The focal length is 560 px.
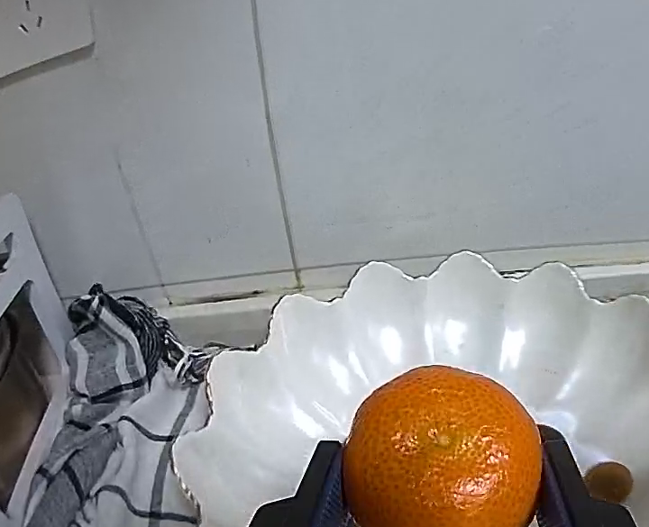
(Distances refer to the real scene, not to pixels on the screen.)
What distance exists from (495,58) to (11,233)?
333 millimetres

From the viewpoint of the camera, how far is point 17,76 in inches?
12.91

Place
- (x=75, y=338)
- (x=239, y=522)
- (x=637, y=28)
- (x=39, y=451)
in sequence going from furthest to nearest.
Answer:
(x=75, y=338), (x=39, y=451), (x=637, y=28), (x=239, y=522)

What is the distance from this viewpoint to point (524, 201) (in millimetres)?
359

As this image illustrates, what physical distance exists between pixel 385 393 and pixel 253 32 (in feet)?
0.878

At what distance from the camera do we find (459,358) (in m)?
0.349

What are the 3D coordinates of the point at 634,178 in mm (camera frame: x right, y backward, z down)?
(213, -342, -64)

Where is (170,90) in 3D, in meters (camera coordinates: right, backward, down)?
(-0.101, -0.335, -0.110)

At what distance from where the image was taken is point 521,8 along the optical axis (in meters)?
0.292

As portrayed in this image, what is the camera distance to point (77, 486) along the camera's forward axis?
0.304 metres

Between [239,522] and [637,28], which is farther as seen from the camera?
[637,28]

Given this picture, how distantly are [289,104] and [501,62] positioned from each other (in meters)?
0.132

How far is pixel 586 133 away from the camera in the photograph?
12.97 inches

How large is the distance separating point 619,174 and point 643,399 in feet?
0.521

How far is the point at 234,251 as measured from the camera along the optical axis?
394 mm

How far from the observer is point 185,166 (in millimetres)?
362

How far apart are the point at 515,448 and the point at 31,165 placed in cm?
38.3

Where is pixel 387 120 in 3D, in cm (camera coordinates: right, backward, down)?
(3.7, -33.8, -9.0)

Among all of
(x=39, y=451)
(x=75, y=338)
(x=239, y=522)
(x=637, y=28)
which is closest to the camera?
(x=239, y=522)

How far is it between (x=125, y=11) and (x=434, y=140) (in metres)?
0.216

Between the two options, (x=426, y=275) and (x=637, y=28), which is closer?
(x=637, y=28)

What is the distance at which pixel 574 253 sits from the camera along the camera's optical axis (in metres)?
0.378
